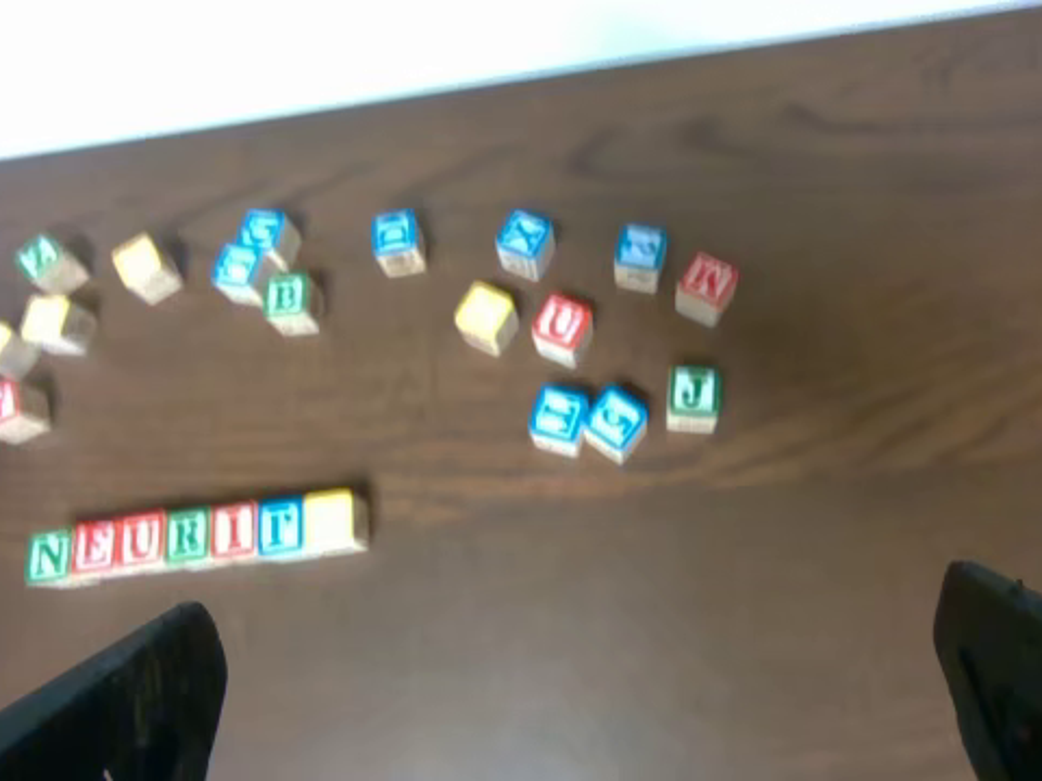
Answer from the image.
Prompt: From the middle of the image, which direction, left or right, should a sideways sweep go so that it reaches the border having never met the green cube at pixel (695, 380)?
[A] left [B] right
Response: [A] left

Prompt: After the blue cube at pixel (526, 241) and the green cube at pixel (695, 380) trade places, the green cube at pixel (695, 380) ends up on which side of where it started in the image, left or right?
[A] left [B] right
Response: [A] left

